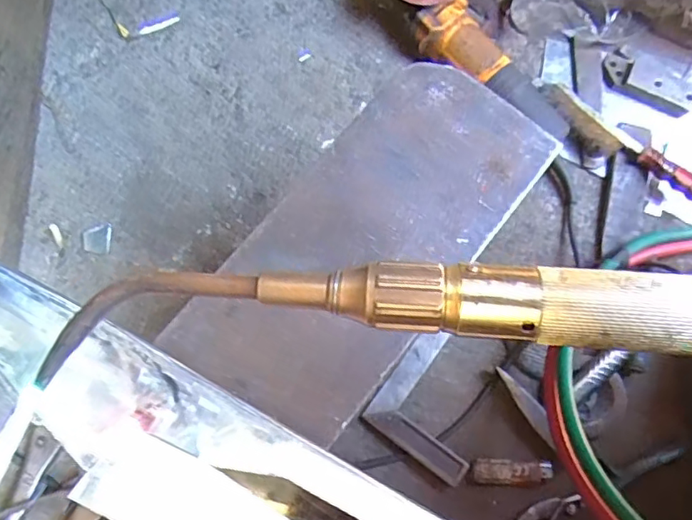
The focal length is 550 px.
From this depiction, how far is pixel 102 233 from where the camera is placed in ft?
2.02

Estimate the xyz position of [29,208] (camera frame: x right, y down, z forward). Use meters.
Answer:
(-0.355, -0.058, 0.620)

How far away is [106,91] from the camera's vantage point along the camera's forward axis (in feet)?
2.16

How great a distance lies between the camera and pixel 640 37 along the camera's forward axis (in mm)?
703

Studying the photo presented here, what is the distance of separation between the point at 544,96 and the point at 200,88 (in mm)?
408

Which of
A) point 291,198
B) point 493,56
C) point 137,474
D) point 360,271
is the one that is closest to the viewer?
point 360,271

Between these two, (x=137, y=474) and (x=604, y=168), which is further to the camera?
(x=604, y=168)

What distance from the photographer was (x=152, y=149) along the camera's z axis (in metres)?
0.64

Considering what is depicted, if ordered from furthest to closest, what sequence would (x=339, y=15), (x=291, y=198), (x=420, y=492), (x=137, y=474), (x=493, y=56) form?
1. (x=339, y=15)
2. (x=493, y=56)
3. (x=420, y=492)
4. (x=291, y=198)
5. (x=137, y=474)

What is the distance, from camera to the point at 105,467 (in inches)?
10.06

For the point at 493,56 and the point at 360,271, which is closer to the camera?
the point at 360,271

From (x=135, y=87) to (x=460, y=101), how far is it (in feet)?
1.45

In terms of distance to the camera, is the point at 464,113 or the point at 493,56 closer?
the point at 464,113

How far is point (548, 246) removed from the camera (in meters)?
0.63

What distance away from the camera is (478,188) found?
1.214 feet

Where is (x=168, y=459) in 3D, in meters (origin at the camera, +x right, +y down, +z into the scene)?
(-0.083, 0.094, 0.259)

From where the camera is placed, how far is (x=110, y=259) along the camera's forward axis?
0.61 meters

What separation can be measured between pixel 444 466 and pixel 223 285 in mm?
424

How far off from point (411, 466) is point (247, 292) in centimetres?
42.1

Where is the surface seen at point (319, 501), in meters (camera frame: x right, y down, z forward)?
(-0.012, 0.113, 0.258)

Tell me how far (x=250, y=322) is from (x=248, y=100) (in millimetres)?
402

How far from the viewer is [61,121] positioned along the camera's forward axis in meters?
0.65

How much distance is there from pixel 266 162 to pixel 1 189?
0.28 m
